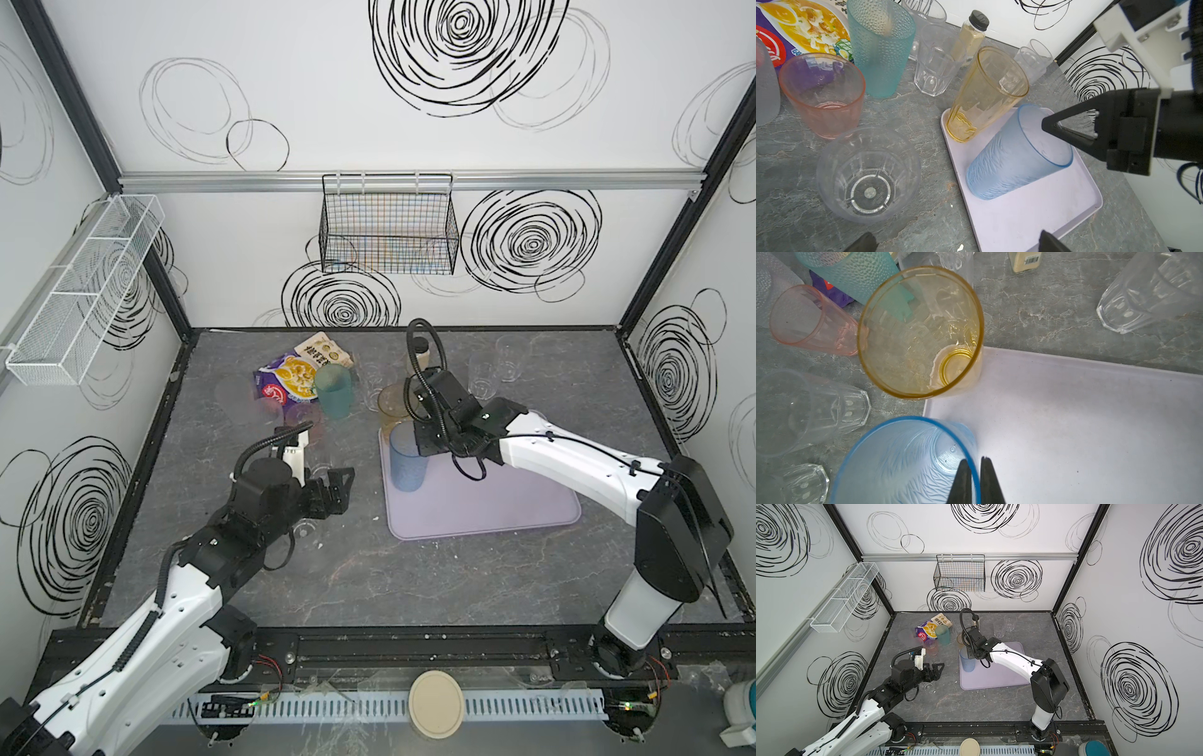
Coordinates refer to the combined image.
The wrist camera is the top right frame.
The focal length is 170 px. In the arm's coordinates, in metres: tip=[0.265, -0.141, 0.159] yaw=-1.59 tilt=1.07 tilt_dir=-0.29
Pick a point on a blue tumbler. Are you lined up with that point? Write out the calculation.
Blue tumbler: pixel (1014, 160)
Where the gripper would land if it went straight down: (901, 248)
Gap right in the picture ~ 0.087 m
Gap up in the picture ~ 0.076 m
Picture right, in the arm's axes = (cos(yaw), sin(yaw)) = (cos(-1.59), sin(-1.59)) = (-0.019, -1.000)
Picture up, in the arm's axes = (-sin(yaw), cos(yaw)) = (1.000, -0.019)
Move = gap right * picture right + gap up * picture up = 0.087 * (-0.019, -1.000) + 0.076 * (1.000, -0.019) = (0.074, -0.088) m
New position = tip + move = (0.265, -0.141) + (0.074, -0.088) = (0.339, -0.229) m
Distance to move = sqrt(0.074**2 + (-0.088)**2) = 0.115 m
Lined up (within 0.02 m)? 0.115 >= 0.02, so no
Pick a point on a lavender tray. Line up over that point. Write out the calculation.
Lavender tray: pixel (1033, 225)
Where the gripper would land if it went straight down: (901, 248)
Gap right in the picture ~ 0.226 m
Gap up in the picture ~ 0.034 m
Picture right, in the arm's axes = (cos(yaw), sin(yaw)) = (cos(-1.59), sin(-1.59)) = (-0.019, -1.000)
Picture up, in the arm's axes = (-sin(yaw), cos(yaw)) = (1.000, -0.019)
Move = gap right * picture right + gap up * picture up = 0.226 * (-0.019, -1.000) + 0.034 * (1.000, -0.019) = (0.030, -0.227) m
New position = tip + move = (0.265, -0.141) + (0.030, -0.227) = (0.295, -0.368) m
Distance to move = sqrt(0.030**2 + (-0.227)**2) = 0.229 m
Lined up before the move (within 0.02 m)? 0.229 >= 0.02, so no
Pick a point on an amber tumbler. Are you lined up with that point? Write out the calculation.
Amber tumbler: pixel (987, 91)
Where the gripper would land if it went straight down: (901, 248)
Gap right in the picture ~ 0.054 m
Gap up in the picture ~ 0.153 m
Picture right, in the arm's axes = (cos(yaw), sin(yaw)) = (cos(-1.59), sin(-1.59)) = (-0.019, -1.000)
Picture up, in the arm's axes = (-sin(yaw), cos(yaw)) = (1.000, -0.019)
Move = gap right * picture right + gap up * picture up = 0.054 * (-0.019, -1.000) + 0.153 * (1.000, -0.019) = (0.152, -0.057) m
New position = tip + move = (0.265, -0.141) + (0.152, -0.057) = (0.417, -0.198) m
Distance to move = sqrt(0.152**2 + (-0.057)**2) = 0.162 m
Lined up (within 0.02 m)? 0.162 >= 0.02, so no
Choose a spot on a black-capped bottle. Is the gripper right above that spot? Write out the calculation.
Black-capped bottle: pixel (971, 35)
Where the gripper would land if it went straight down: (901, 248)
Gap right in the picture ~ 0.073 m
Gap up in the picture ~ 0.364 m
Picture right, in the arm's axes = (cos(yaw), sin(yaw)) = (cos(-1.59), sin(-1.59)) = (-0.019, -1.000)
Picture up, in the arm's axes = (-sin(yaw), cos(yaw)) = (1.000, -0.019)
Move = gap right * picture right + gap up * picture up = 0.073 * (-0.019, -1.000) + 0.364 * (1.000, -0.019) = (0.363, -0.080) m
New position = tip + move = (0.265, -0.141) + (0.363, -0.080) = (0.628, -0.221) m
Distance to move = sqrt(0.363**2 + (-0.080)**2) = 0.372 m
Lined up (within 0.02 m)? 0.372 >= 0.02, so no
